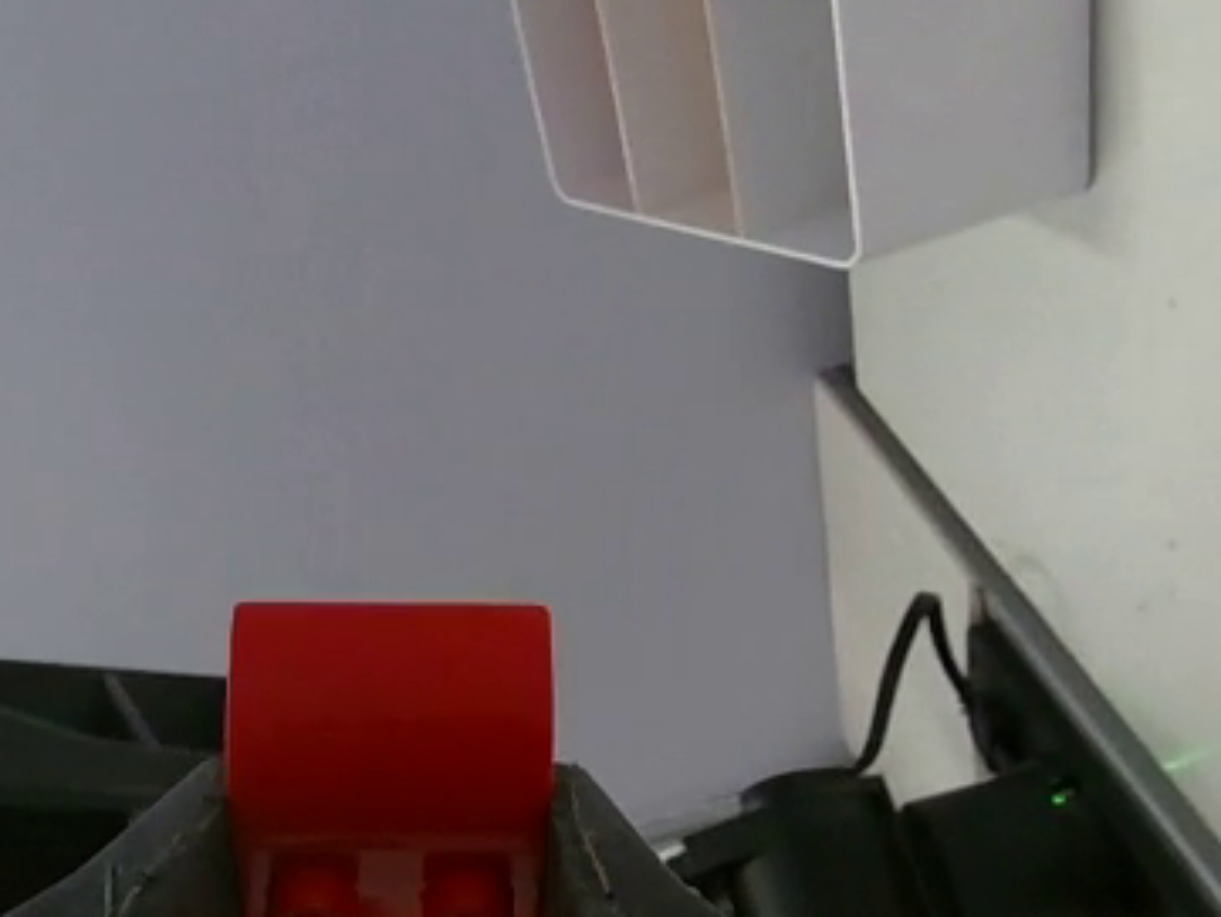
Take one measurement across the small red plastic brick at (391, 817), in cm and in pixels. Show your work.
Physical size ≈ 3.0 cm
Edges: (235, 817), (546, 817)
Apparent size = 546 - 235 = 311 px
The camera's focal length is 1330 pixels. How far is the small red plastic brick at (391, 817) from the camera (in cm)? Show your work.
Distance from the camera = focal length * physical size / apparent size = 1330 * 3.0 / 311 = 12.8 cm
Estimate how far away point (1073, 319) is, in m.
0.418
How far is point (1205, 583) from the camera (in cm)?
38.2
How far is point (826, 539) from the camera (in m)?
0.777
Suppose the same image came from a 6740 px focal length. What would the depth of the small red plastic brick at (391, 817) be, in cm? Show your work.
Distance from the camera = focal length * physical size / apparent size = 6740 * 3.0 / 311 = 65.0 cm
